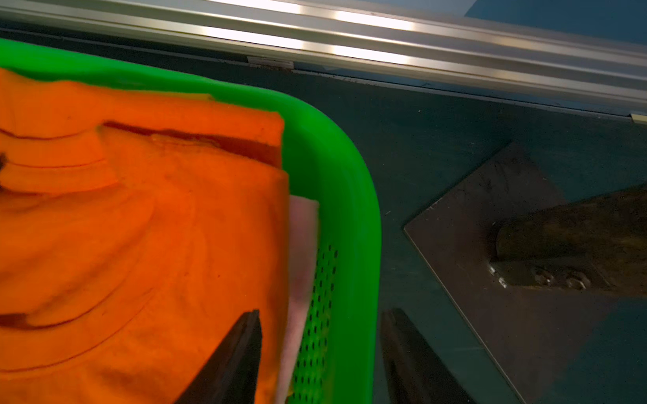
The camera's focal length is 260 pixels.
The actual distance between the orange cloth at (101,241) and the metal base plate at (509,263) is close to 273 mm.
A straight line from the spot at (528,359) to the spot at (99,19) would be 431 mm long.
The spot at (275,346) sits 136 mm from the camera.
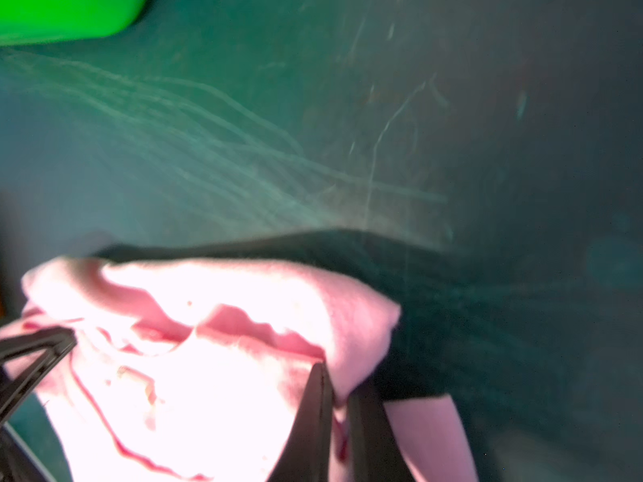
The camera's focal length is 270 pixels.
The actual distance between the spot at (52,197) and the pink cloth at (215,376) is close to 176 mm.
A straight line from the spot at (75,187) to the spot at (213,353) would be 145 mm long.
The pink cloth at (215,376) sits 119 mm from the camera.
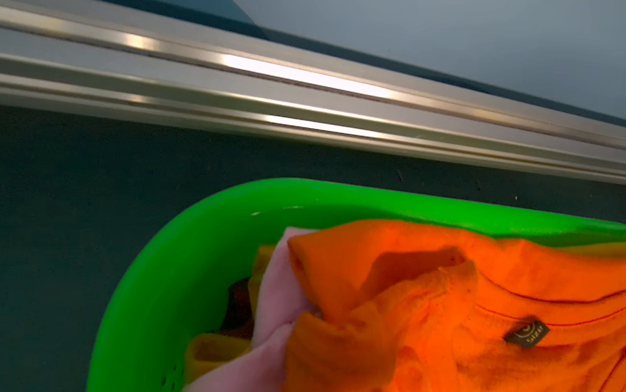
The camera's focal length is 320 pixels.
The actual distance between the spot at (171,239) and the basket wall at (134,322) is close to 29 mm.
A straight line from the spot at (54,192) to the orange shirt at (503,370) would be 265 mm long.
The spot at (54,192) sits 190 mm from the camera.
